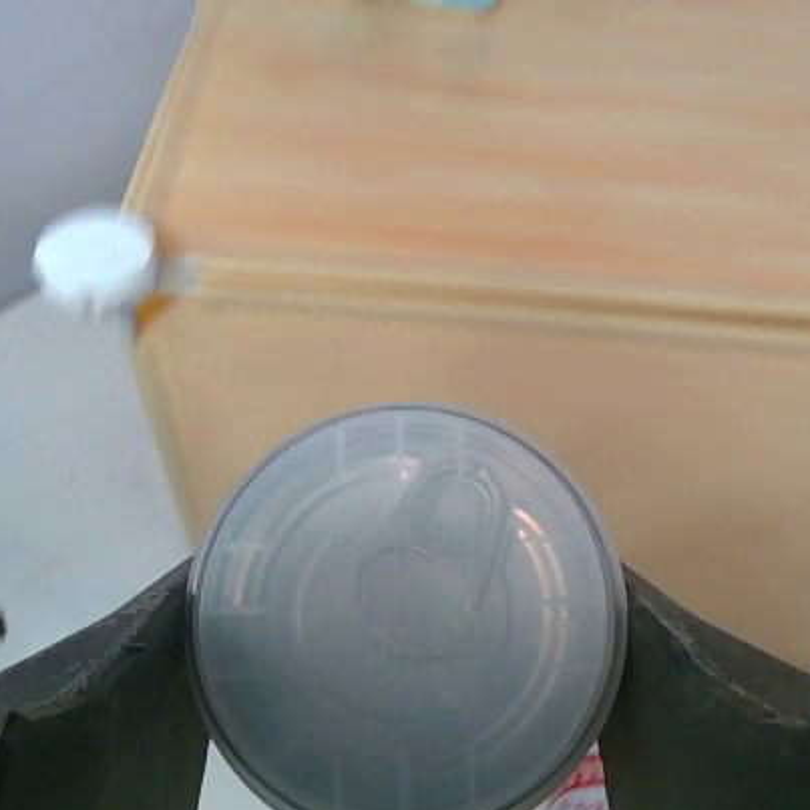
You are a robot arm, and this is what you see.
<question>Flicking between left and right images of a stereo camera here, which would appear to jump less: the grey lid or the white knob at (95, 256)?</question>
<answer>the white knob</answer>
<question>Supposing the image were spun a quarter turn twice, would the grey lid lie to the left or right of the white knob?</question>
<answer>left</answer>
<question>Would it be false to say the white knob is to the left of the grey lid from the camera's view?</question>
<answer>no</answer>
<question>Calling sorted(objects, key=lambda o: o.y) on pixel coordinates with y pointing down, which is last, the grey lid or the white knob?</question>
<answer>the grey lid</answer>
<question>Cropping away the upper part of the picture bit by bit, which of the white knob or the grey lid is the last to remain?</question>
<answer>the grey lid</answer>
